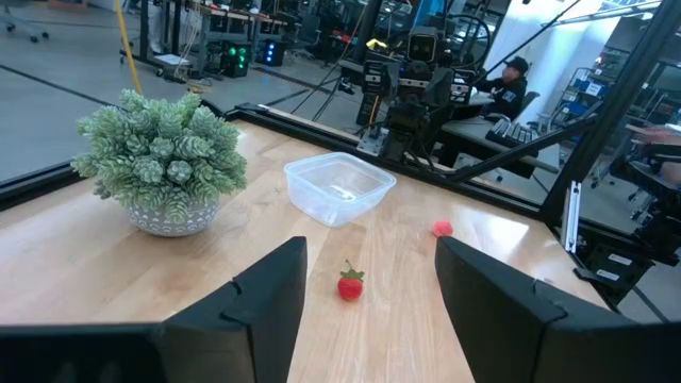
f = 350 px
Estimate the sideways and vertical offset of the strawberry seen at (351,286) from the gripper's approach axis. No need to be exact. 2 mm left, 160 mm down
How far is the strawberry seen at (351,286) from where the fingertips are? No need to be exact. 265 mm
